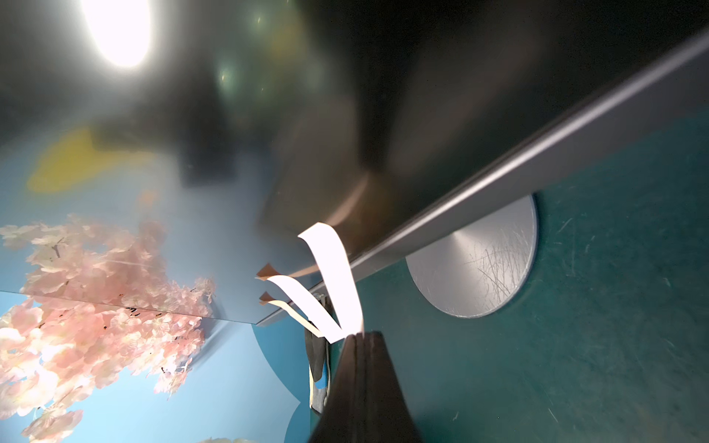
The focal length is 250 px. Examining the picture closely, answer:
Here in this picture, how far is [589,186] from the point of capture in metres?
0.209

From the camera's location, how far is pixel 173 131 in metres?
0.081

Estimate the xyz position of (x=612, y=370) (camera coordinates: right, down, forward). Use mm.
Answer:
(190, 113, 184)

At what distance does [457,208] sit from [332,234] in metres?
0.058

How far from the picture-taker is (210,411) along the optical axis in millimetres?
658

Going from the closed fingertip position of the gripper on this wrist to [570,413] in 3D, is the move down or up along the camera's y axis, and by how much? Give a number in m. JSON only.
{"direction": "down", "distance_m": 0.106}

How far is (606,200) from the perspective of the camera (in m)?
0.199

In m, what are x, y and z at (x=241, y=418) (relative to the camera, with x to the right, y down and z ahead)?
(-0.313, 0.541, 0.681)

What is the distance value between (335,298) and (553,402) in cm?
23.3

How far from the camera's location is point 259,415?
0.701 m

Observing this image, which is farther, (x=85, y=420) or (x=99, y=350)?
(x=85, y=420)

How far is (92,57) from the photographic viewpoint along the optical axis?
0.206ft

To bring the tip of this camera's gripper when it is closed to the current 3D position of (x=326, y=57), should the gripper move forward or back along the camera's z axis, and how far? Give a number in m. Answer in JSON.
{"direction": "back", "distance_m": 0.036}

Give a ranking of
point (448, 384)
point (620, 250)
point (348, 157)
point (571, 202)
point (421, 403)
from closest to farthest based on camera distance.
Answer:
point (348, 157) < point (620, 250) < point (571, 202) < point (448, 384) < point (421, 403)

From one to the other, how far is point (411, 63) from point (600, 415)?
0.909 feet

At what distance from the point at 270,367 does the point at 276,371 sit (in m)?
0.020

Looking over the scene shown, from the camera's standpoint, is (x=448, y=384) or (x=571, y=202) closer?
(x=571, y=202)

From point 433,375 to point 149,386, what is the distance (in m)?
0.716

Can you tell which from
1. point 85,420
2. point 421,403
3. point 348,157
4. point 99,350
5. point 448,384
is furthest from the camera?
point 85,420

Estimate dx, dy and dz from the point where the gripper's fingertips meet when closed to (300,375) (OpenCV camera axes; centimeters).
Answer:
(-17.3, 43.7, 67.7)

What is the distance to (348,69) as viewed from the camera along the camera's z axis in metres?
0.062

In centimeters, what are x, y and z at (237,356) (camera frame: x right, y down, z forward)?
(-34.4, 40.7, 72.3)

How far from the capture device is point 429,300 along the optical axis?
33.8 centimetres

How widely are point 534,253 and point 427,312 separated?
16.8 centimetres

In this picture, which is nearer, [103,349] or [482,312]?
[482,312]

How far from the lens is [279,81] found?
6.5cm

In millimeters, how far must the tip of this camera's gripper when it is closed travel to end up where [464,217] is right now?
62
